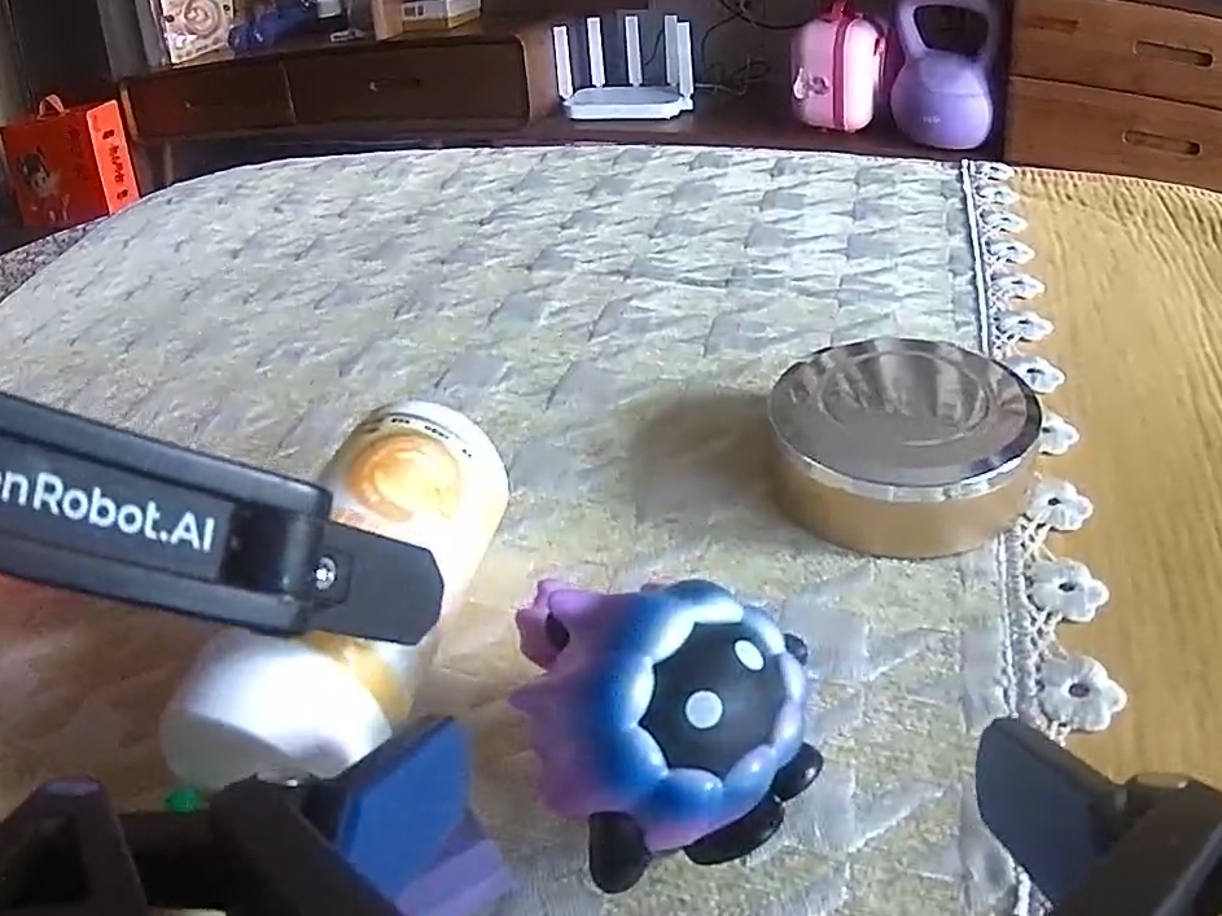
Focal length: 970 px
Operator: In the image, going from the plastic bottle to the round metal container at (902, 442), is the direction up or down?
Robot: up
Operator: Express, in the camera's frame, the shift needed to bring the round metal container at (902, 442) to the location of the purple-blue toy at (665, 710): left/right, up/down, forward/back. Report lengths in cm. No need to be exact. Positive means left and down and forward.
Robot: 6, 5, -9
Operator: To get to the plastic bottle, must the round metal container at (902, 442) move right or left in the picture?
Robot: left
